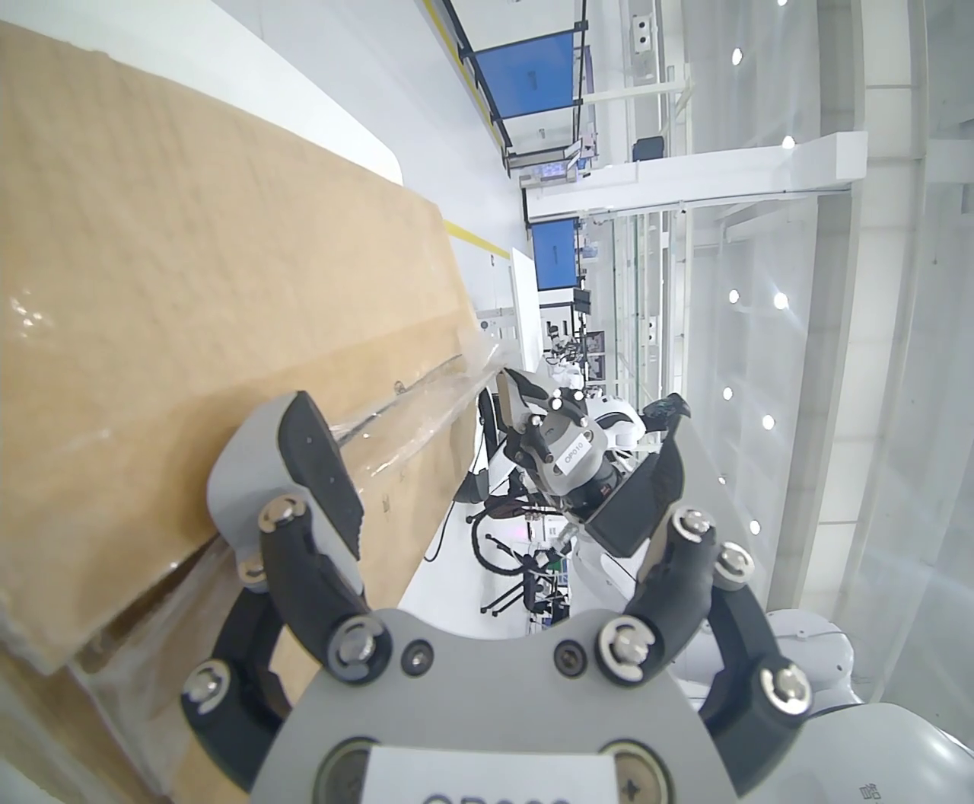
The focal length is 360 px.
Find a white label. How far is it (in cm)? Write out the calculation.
Location: (569, 459)
Edges: (560, 468), (588, 441)
Apparent size = sqrt((588 - 560)**2 + (468 - 441)**2) = 39 px
Physical size ~ 3.4 cm
Depth = focal length * physical size / apparent size = 360 * 3.4 / 39 = 31.4 cm
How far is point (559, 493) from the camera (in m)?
0.31
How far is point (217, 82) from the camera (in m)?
0.27
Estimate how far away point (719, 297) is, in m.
6.34
